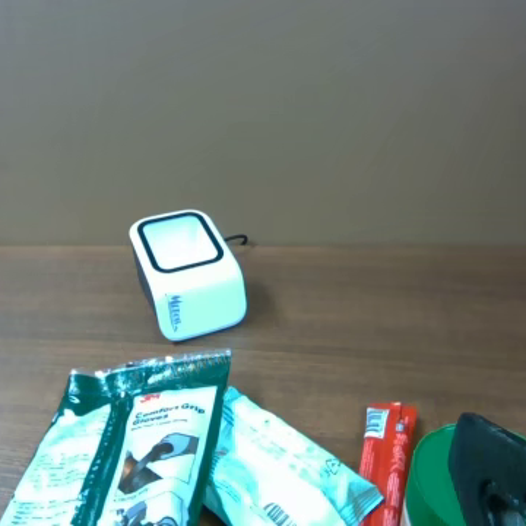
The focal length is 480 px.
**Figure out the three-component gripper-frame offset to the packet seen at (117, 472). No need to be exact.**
left by 0.06 meters, down by 0.16 meters, forward by 0.14 meters

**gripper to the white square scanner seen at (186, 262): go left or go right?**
left

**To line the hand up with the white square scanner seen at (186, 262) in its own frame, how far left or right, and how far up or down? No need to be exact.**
left by 0.04 meters, down by 0.12 meters

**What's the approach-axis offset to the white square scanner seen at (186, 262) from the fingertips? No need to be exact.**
0.34 meters

